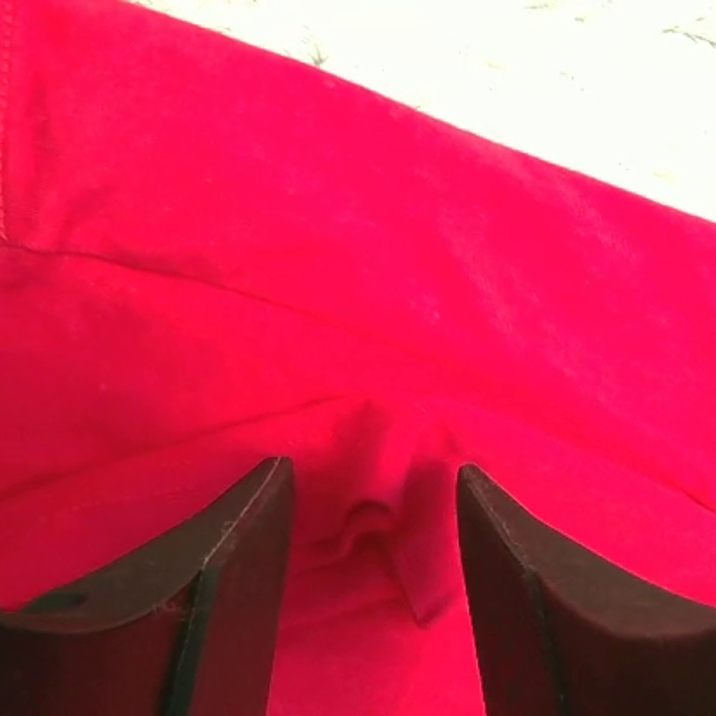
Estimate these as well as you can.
Prompt: whats the distance to the fabric seen at 383,298 from the gripper fingers
In inches, please. Just the number.
Response: 1.9

